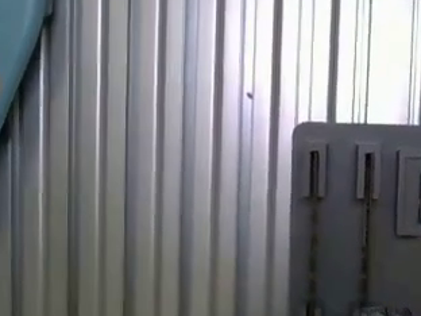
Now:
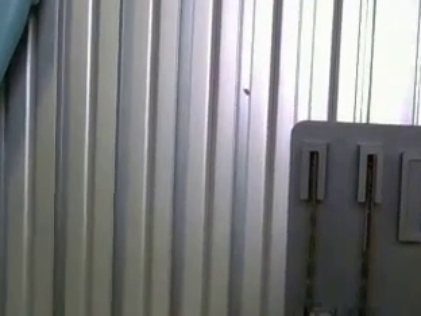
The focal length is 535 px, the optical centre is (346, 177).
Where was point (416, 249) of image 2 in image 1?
[413, 243]
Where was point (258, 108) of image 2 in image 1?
[260, 111]
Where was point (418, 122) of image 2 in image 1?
[414, 121]
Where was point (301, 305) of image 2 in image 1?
[305, 298]
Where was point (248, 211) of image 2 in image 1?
[253, 209]
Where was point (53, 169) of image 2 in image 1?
[66, 172]
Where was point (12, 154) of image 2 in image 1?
[27, 159]
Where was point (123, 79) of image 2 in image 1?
[132, 85]
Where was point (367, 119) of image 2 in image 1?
[365, 119]
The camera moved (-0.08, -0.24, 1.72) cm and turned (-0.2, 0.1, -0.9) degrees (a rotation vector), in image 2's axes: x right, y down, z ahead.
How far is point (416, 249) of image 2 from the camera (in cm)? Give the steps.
Same point in image 1: (413, 243)
Lens distortion: small
Corrected for the turn = (413, 243) rotated by (0.2, -0.1, 0.9) degrees = (411, 242)
Disparity in y = 242 − 249 = -7 px, too small to triangulate
Depth ≈ 35.6 cm
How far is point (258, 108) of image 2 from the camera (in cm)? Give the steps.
Same point in image 1: (260, 111)
Lens distortion: small
Corrected for the turn = (260, 111) rotated by (0.2, -0.1, 0.9) degrees = (260, 108)
Disparity in x = 260 − 258 = 2 px, too small to triangulate
Depth ≈ 35.7 cm
